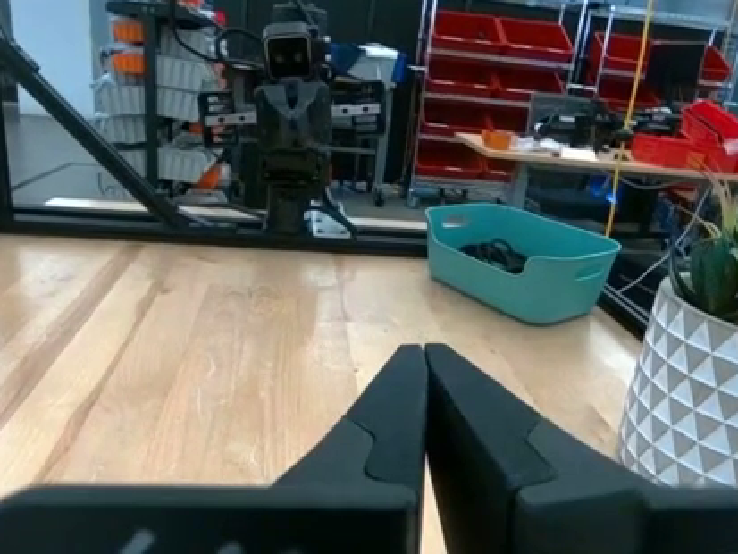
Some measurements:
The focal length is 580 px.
* **est. distance the spot at [220, 352] to the spot at [488, 154] (centimetres):** 221.8
* **the spot at [488, 154] z-depth (centimetres):** 250.7
* **the spot at [56, 242] depth (centimetres):** 66.9
* **farther from viewpoint the spot at [168, 229] vs the spot at [469, 488]:** spot at [168, 229]
* **larger camera distance the spot at [252, 535] or the spot at [220, 352]:** spot at [220, 352]
* **depth reading for the spot at [172, 151] (centimetres):** 272.6
